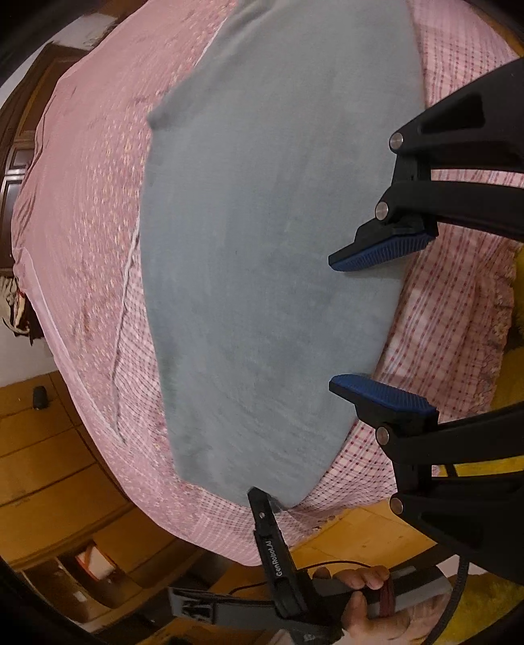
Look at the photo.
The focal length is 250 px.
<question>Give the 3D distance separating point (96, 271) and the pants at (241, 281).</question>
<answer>Approximately 9.3 in</answer>
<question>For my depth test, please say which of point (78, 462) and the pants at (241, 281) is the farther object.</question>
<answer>Point (78, 462)</answer>
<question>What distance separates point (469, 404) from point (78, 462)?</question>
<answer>Approximately 80.8 in</answer>
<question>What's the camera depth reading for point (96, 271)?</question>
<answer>Approximately 10.1 in</answer>
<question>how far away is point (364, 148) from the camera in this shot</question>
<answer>Approximately 3.9 in</answer>
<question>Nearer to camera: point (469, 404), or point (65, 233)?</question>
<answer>Point (469, 404)</answer>
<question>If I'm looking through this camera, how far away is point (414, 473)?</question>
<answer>Approximately 2.4 in</answer>
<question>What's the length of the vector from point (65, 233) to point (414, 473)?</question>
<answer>Approximately 22.1 in</answer>
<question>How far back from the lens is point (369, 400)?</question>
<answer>Approximately 3.4 in</answer>
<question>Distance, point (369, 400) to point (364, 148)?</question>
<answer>Approximately 4.8 in</answer>
